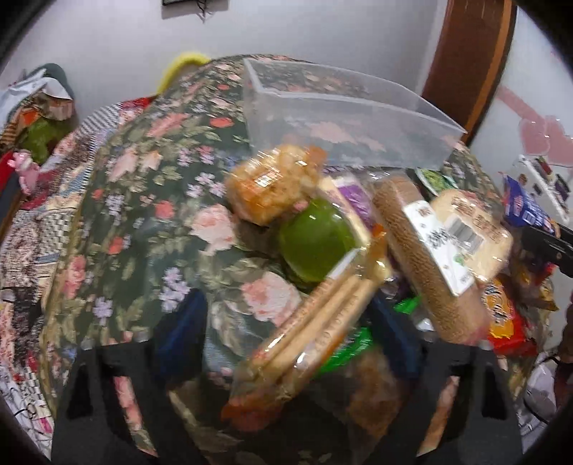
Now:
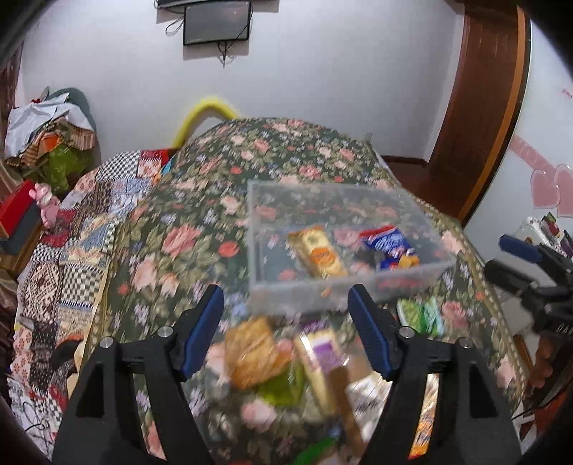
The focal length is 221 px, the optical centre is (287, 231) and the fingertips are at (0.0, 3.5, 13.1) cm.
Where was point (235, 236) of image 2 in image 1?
[229, 115]
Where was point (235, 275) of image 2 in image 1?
[232, 139]
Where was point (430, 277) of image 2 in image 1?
[440, 147]
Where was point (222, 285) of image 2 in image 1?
[215, 149]
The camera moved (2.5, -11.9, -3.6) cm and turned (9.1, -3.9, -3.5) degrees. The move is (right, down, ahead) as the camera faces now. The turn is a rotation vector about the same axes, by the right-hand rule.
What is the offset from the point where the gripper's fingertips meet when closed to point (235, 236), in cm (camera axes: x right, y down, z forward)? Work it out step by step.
Match in image 1: (229, 115)
Lens distortion: too large to triangulate
Depth by eye: about 31.0 cm
Right of the camera = (x - centre x) * depth / focal length = (235 - 287) * 31.0 / 221 = -7.3 cm
Down from the camera = (y - centre y) * depth / focal length = (236 - 231) * 31.0 / 221 = 0.7 cm
Offset = (right, down, depth) - fingertips = (-7.3, 0.7, 31.0) - (0.0, 3.5, 13.1) = (-7.3, -2.8, 17.9) cm
Would closing now pinch that exact spot? no
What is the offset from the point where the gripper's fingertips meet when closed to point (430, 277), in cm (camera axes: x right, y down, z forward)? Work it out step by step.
Match in image 1: (440, 147)
Lens distortion: too large to triangulate
Depth by eye: about 23.5 cm
Right of the camera: about 18.4 cm
Down from the camera: about 6.0 cm
Offset = (right, down, depth) - fingertips = (18.4, 6.0, 23.5) - (0.0, 3.5, 13.1) = (18.4, 2.5, 10.4) cm
Would closing now pinch that exact spot? no
